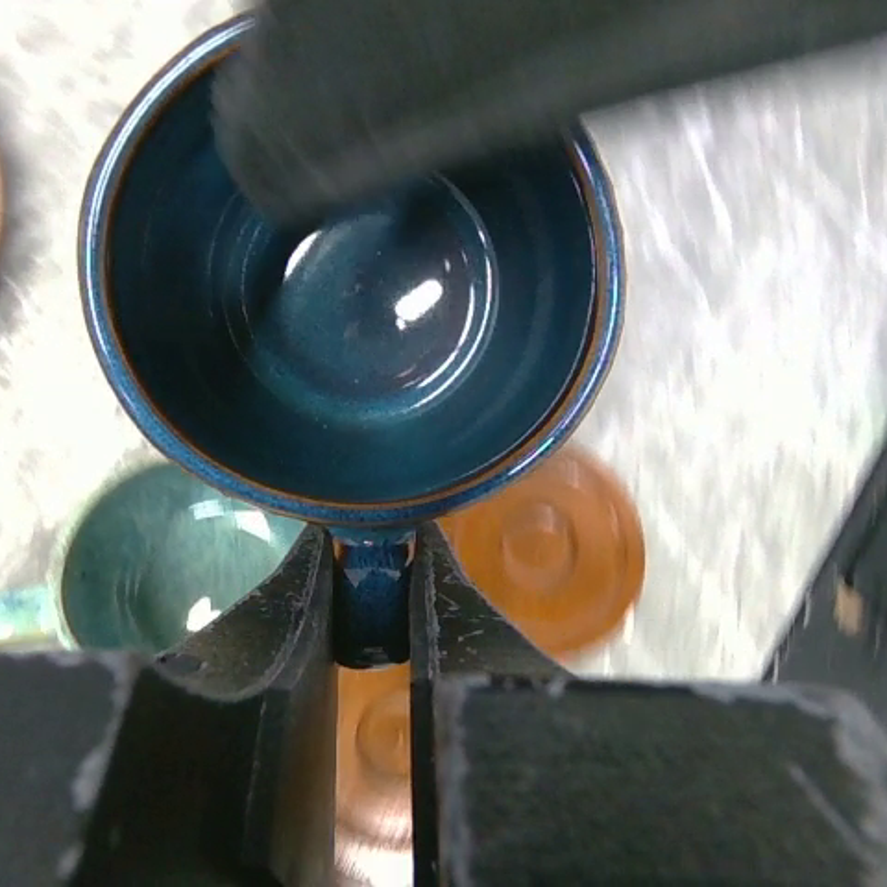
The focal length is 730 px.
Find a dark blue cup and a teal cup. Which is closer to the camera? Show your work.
Dark blue cup: at (357, 374), depth ≈ 14.3 cm
Teal cup: at (161, 553), depth ≈ 31.8 cm
Depths: 14.3 < 31.8
Answer: dark blue cup
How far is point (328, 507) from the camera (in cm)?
11.1
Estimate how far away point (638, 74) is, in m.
0.07
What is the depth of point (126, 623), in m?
0.30
